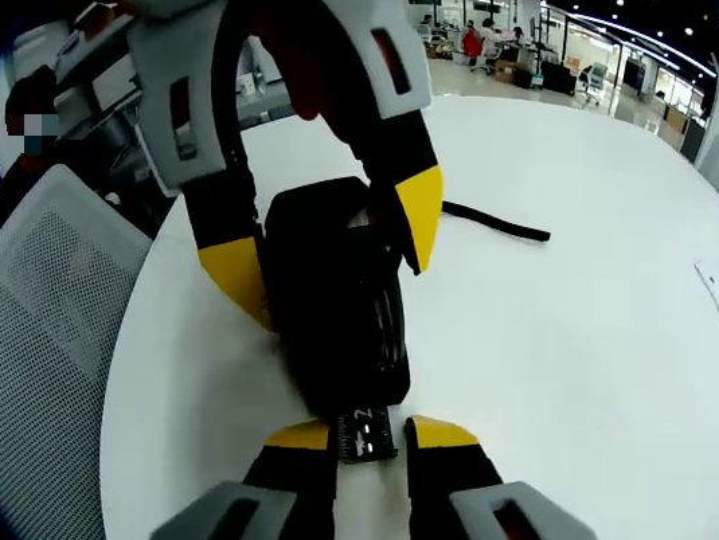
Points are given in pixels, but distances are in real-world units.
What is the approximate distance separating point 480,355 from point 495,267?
6.4 centimetres

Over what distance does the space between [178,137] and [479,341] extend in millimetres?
162

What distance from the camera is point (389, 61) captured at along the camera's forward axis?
76mm

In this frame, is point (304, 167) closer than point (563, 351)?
No

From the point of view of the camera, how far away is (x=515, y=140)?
29.4cm

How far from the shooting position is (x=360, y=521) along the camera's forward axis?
8.9 centimetres

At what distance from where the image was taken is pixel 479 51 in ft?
11.499

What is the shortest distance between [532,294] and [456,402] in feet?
0.280

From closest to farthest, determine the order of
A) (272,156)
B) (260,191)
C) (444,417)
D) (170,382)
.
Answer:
(444,417), (170,382), (260,191), (272,156)

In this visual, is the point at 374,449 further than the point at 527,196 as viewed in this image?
No

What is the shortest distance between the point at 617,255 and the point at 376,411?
0.738 feet

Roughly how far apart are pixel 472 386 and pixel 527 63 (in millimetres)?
5047

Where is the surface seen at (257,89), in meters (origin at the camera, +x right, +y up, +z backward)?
(-0.402, 0.700, -0.889)

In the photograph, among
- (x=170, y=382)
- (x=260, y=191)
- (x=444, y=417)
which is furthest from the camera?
(x=260, y=191)

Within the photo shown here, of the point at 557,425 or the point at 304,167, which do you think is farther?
the point at 304,167

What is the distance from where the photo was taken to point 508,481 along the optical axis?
0.090 metres

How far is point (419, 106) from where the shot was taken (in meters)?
0.088

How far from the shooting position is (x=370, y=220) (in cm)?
9.0

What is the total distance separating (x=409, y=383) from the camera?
4.31 inches

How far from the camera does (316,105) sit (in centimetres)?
10.7

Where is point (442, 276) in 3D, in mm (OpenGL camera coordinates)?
(52, -4, -172)

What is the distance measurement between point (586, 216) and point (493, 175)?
0.099 meters

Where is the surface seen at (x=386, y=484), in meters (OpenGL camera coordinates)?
(0.011, -0.095, -0.100)
